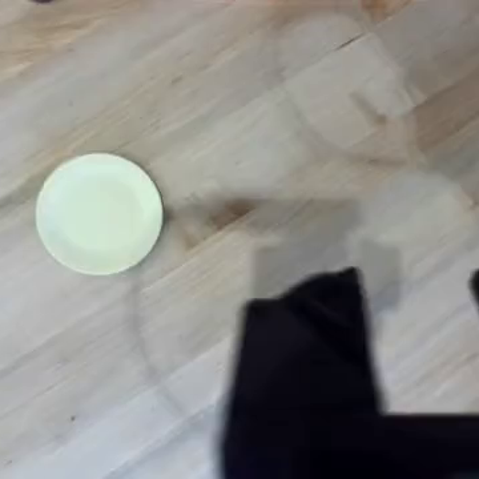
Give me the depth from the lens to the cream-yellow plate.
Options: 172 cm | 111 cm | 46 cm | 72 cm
46 cm
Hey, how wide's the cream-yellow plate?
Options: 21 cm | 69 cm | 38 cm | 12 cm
12 cm
